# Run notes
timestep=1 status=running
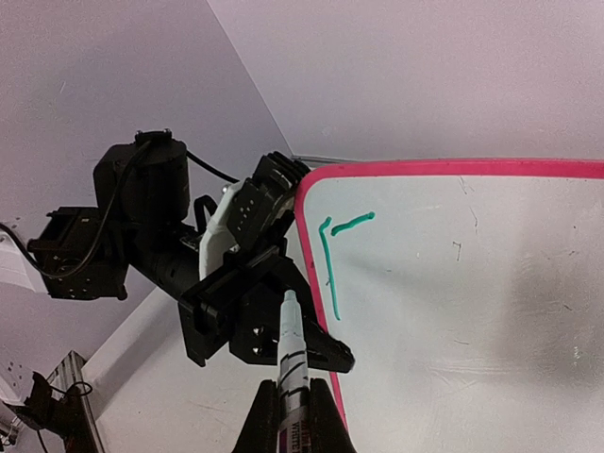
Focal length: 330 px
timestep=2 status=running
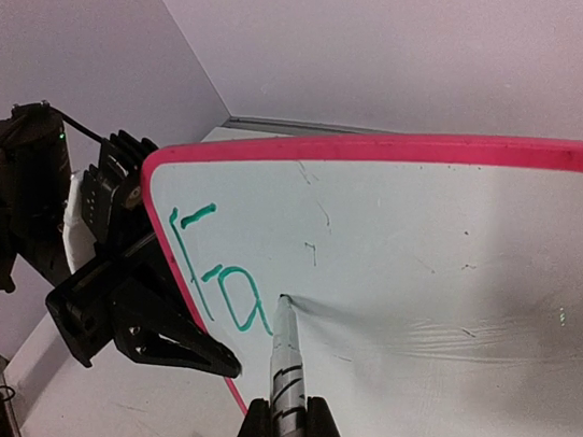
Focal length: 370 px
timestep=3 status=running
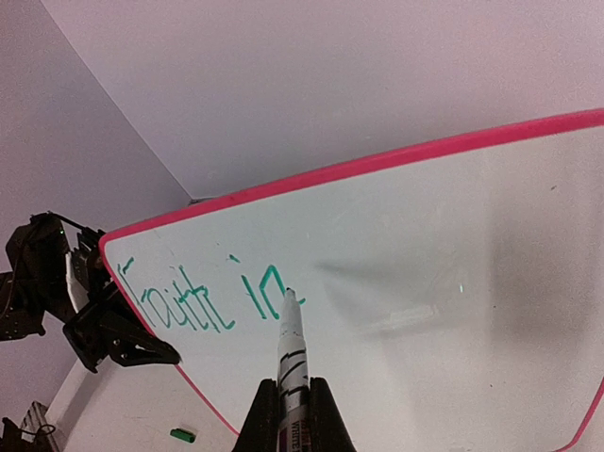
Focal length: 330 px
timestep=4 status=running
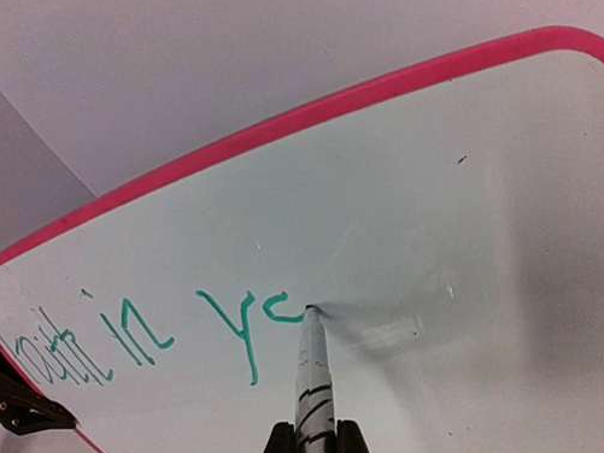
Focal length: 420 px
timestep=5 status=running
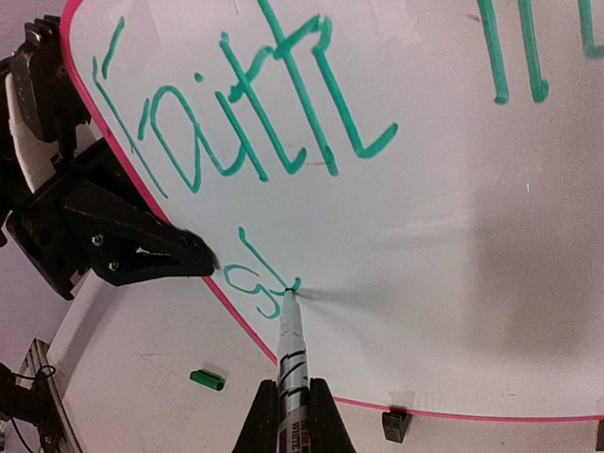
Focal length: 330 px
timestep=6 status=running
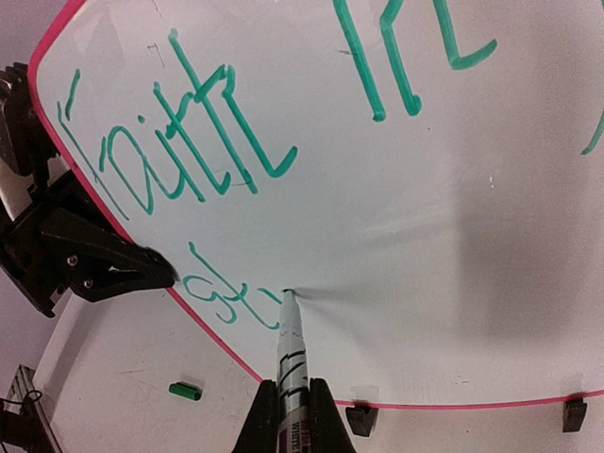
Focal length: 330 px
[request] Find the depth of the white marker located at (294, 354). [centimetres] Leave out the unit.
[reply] 10.2
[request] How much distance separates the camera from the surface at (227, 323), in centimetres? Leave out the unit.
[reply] 18.7
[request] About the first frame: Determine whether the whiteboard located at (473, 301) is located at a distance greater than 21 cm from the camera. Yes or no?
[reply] No.
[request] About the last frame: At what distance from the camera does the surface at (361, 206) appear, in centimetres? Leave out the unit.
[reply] 10.2
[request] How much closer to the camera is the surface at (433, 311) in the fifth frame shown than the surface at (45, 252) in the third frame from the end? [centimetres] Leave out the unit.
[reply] 4.5
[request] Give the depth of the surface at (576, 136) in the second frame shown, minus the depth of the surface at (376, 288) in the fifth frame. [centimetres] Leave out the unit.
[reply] 23.1
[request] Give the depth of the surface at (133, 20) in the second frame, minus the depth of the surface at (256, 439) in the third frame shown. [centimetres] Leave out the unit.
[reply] 55.9
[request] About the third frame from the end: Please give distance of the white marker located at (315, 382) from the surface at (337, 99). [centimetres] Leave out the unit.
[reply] 7.3
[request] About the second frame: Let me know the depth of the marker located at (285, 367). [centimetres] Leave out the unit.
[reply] 10.9
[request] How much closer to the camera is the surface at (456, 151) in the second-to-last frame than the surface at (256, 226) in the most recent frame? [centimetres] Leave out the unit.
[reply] 4.6
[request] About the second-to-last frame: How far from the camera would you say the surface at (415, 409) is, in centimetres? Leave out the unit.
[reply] 18.5
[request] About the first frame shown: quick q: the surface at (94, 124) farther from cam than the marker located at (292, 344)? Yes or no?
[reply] Yes.
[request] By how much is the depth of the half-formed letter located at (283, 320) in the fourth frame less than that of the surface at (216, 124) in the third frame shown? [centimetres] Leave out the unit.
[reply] 52.8
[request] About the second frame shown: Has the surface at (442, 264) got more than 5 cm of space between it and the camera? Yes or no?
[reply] Yes.
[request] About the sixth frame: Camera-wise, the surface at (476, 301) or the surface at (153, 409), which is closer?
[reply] surface at (476, 301)
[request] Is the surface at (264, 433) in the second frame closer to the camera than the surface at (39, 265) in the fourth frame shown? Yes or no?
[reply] Yes.
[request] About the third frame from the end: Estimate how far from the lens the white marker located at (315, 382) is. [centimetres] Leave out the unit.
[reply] 10.2
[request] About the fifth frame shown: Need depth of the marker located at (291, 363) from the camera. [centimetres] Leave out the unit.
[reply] 9.9
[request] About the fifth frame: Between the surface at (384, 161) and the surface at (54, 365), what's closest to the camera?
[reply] surface at (384, 161)
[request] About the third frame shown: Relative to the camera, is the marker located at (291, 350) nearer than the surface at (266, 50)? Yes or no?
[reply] Yes.
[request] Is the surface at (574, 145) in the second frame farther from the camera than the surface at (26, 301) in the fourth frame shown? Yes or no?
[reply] No.
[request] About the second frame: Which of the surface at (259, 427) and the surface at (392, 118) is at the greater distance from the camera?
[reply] surface at (392, 118)
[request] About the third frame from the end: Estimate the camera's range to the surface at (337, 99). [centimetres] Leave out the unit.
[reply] 10.4
